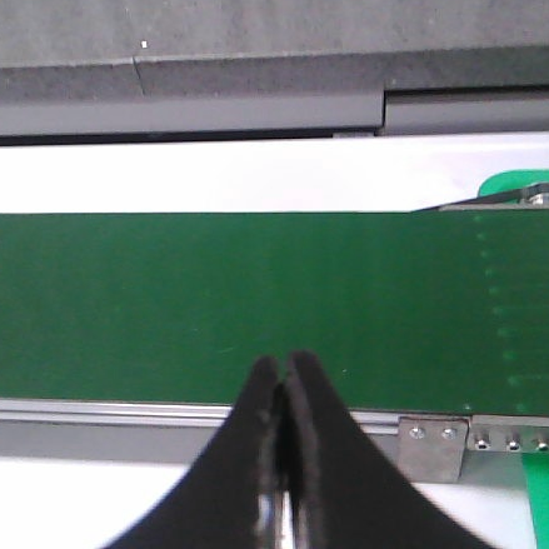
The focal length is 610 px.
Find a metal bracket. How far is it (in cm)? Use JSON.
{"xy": [430, 439], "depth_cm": 31.7}
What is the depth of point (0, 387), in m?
0.341
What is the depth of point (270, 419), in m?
0.088
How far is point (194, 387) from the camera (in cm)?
33.1
